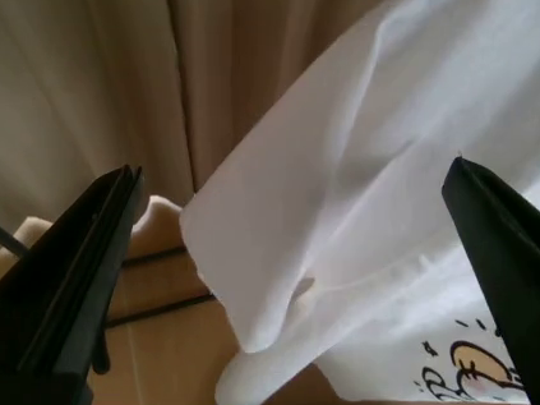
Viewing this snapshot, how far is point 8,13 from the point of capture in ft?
1.800

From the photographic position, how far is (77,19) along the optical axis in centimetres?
60.4

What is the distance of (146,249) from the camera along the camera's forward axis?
50.64 inches

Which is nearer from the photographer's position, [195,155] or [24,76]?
[24,76]

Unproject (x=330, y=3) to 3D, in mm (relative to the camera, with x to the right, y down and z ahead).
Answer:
(106, -356, 733)

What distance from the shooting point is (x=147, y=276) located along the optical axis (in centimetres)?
125.7

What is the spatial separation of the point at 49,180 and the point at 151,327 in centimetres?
50.5

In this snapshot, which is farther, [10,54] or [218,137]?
[218,137]

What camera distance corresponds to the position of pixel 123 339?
3.890ft

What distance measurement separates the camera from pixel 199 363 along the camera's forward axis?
118.1cm

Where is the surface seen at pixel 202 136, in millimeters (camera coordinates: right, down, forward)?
(-164, -161, 995)

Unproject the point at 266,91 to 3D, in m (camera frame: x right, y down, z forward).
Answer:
(-0.010, -0.250, 0.927)

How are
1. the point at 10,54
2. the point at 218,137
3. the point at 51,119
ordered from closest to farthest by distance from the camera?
the point at 10,54
the point at 51,119
the point at 218,137

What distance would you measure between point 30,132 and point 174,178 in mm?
412

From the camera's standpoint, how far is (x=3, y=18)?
0.558m

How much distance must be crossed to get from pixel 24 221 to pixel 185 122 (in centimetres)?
59.2

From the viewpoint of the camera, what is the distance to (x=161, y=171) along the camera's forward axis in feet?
3.711

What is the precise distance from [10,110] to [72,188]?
0.345 meters

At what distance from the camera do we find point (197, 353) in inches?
46.90

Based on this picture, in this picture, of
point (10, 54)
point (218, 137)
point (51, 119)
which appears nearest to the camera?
point (10, 54)

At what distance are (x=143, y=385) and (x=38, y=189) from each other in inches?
23.51

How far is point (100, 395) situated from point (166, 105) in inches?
31.94
